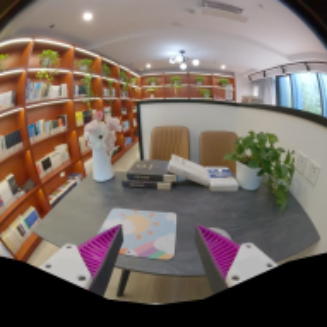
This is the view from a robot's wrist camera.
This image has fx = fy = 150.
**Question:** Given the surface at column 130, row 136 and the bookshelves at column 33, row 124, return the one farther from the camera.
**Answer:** The surface at column 130, row 136 is the more distant one.

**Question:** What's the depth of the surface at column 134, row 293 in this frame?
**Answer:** 74.0 centimeters.

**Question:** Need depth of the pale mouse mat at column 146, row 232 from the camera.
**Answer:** It's roughly 44.3 centimeters from the lens.

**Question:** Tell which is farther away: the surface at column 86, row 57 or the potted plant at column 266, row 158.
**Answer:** The surface at column 86, row 57 sits farther back.

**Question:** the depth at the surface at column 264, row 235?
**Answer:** About 37.4 centimeters from the camera.

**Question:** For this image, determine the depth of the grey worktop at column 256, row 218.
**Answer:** It's roughly 46.0 centimeters from the lens.

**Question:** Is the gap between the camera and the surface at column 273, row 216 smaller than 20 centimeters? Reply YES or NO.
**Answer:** NO.

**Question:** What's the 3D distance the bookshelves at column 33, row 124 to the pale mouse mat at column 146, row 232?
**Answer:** Somewhere around 172.0 centimeters.

